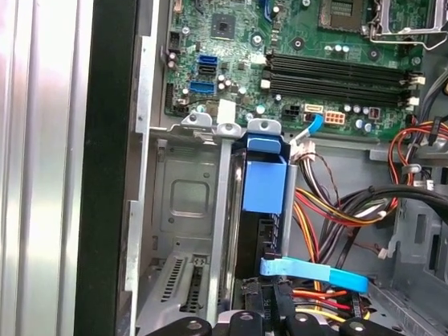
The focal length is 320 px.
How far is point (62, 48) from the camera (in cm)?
30.5
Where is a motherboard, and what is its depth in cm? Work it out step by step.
Location: (282, 48)
Opposite edges: (168, 42), (420, 63)
Apparent size = √((420 − 168)² + (63 − 42)²) = 253 px
Real size ≈ 24.5 cm
Distance = focal length × real size ÷ apparent size = 320 × 24.5 ÷ 253 = 31.0 cm
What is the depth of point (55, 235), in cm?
31.7
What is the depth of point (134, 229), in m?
0.15
